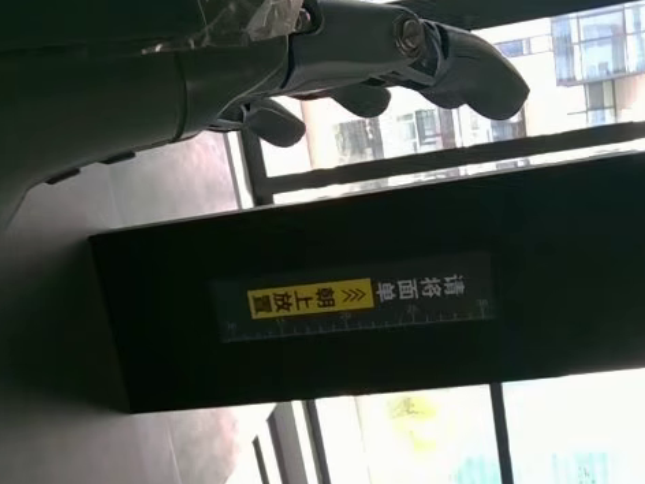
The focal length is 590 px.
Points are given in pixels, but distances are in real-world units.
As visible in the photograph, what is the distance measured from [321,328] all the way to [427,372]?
0.07m

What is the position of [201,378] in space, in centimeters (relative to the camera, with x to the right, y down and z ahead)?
(-8.2, 9.4, 40.8)

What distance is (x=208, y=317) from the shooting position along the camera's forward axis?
15.80 inches

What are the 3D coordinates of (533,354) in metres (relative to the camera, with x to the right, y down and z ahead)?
(0.132, 0.070, 0.358)

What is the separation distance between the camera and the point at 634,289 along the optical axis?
0.34 meters

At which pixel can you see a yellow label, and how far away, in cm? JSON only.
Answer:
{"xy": [369, 302], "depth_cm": 37.7}

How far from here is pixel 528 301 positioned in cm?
35.3

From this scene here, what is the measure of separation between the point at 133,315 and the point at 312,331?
0.12m

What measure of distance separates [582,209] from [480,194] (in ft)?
0.20

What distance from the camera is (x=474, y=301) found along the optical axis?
36.1cm

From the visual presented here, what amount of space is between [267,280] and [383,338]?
0.277 ft

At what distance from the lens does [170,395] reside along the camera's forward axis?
415 mm

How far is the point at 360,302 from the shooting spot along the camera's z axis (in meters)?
0.38

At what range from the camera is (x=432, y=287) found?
1.203 ft

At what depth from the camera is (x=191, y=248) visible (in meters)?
0.40
